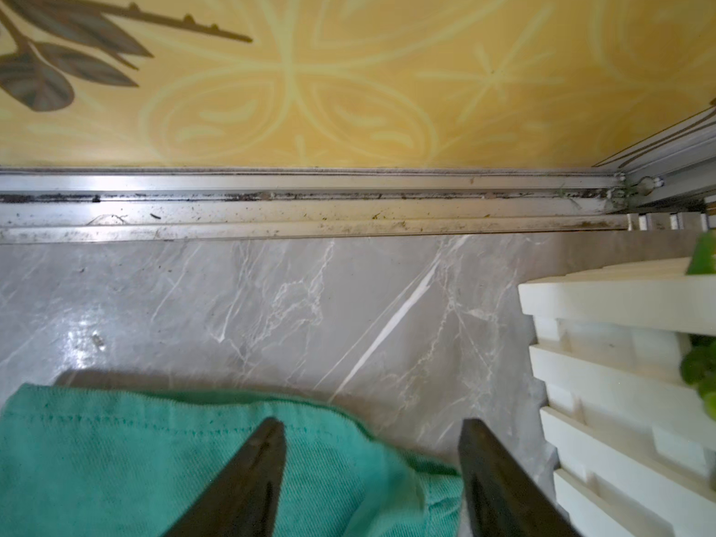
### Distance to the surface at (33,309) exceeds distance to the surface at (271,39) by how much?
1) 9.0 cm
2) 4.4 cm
2)

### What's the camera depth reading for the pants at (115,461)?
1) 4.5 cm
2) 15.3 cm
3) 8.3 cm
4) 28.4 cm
2)

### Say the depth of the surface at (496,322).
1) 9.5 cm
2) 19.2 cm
2)

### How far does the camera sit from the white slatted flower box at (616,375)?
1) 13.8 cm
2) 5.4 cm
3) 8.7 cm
1)

